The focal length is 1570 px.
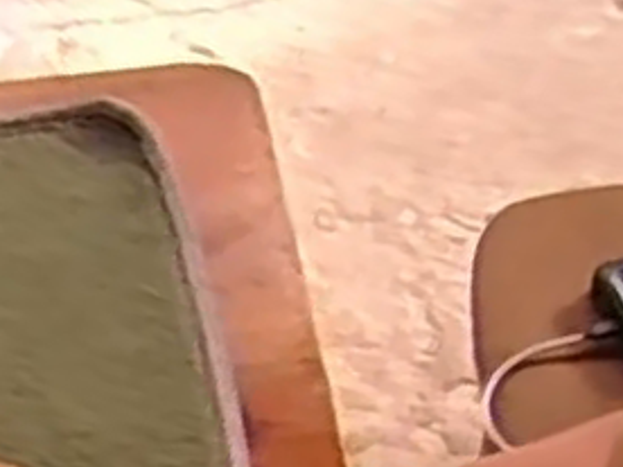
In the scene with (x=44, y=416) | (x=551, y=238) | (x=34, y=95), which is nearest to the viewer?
(x=44, y=416)

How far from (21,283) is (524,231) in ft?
1.579

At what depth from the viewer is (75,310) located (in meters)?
0.557

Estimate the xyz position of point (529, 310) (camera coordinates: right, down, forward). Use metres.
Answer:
(0.129, 0.046, 0.939)

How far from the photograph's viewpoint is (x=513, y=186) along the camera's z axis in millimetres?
1589

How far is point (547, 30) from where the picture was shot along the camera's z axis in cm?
171.6

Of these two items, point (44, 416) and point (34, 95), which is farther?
point (34, 95)

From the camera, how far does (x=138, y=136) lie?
0.607 m

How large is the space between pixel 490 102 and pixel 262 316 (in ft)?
3.611

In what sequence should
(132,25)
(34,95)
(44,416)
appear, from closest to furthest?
(44,416) < (34,95) < (132,25)

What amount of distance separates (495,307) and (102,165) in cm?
39.5

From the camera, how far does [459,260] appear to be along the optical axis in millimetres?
1507

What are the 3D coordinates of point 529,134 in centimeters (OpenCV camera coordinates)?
(22.2, -10.1, 161.7)

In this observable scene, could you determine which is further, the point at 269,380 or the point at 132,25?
the point at 132,25

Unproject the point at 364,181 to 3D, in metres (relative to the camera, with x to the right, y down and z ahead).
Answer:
(0.052, -0.052, 1.565)

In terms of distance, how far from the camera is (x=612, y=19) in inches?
68.04

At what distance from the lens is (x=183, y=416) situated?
52.8cm

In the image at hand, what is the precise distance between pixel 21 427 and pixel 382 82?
1.170 m

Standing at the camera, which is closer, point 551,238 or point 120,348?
point 120,348

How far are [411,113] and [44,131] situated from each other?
103.7cm

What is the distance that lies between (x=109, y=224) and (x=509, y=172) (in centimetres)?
105.3

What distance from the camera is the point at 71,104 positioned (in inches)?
24.43

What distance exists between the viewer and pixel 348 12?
172.6 cm
